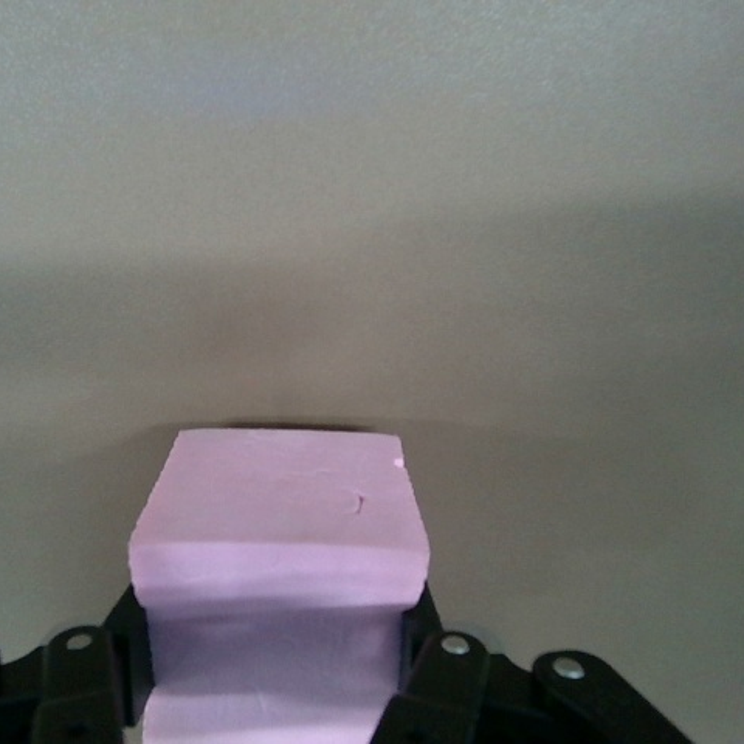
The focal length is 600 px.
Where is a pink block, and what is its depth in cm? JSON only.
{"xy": [279, 551], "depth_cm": 12.7}
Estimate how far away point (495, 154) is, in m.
0.159
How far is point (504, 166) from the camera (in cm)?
16.0
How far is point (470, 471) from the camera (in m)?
0.196
